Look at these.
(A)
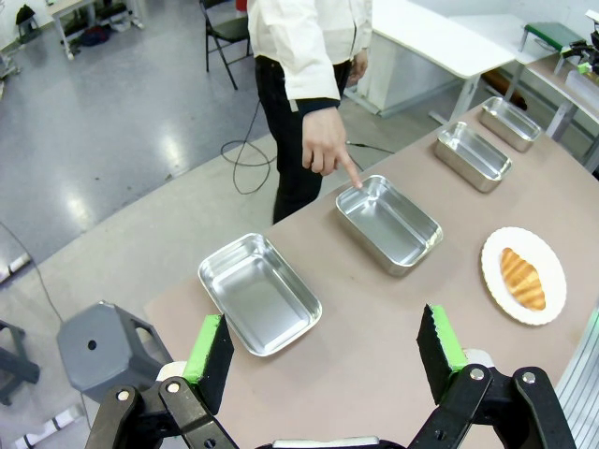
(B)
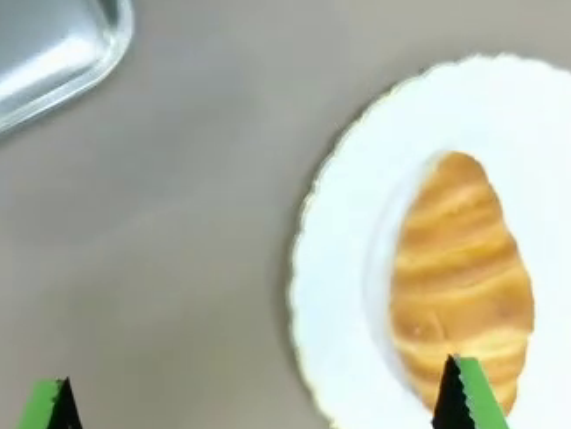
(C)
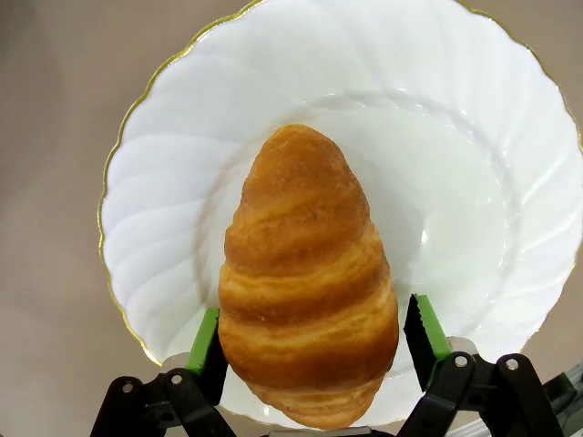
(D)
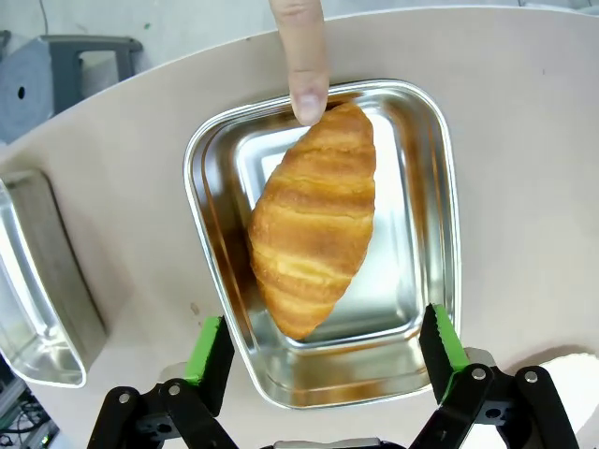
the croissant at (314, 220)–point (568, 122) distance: 200 millimetres
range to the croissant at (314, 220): 173 millimetres
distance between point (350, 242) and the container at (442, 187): 56 millimetres
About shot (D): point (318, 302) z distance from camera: 191 millimetres
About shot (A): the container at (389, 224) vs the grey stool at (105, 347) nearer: The container
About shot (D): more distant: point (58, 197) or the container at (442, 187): Point (58, 197)
